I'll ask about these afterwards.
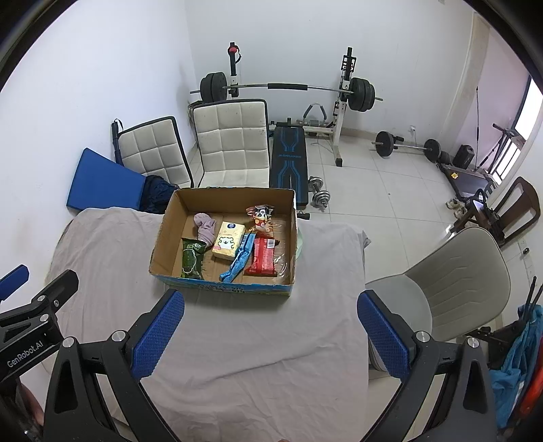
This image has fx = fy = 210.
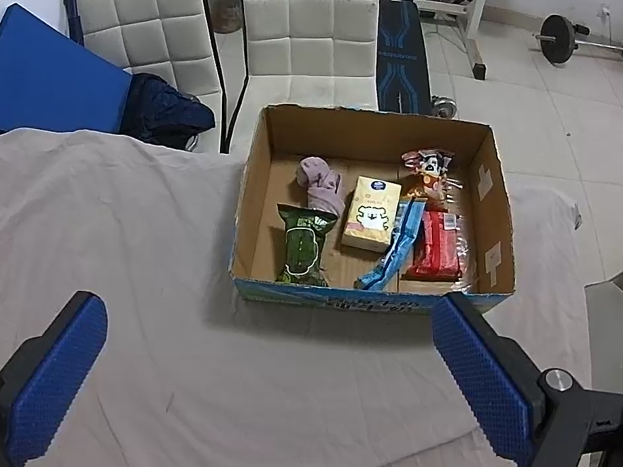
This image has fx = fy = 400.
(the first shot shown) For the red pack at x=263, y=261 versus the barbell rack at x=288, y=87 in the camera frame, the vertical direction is down.
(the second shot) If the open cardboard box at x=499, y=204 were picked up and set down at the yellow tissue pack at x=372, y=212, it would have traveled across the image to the left.
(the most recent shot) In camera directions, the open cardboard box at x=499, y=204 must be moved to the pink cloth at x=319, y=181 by 9.2 inches left, 1.2 inches up and 3.5 inches forward.
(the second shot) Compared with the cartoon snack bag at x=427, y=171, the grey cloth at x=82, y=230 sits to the left in the photo.
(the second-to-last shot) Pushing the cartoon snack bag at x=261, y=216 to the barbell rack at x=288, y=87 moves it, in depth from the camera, farther
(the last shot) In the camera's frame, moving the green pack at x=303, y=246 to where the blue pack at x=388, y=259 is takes 4.5 inches right, 0.8 inches down and 0.1 inches forward.
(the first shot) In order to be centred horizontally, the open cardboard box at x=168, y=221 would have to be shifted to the right.
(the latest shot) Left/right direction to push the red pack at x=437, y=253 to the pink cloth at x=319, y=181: left.
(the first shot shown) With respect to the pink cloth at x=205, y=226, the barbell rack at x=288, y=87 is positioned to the right in the frame.
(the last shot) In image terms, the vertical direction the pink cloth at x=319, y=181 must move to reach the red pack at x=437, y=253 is down.
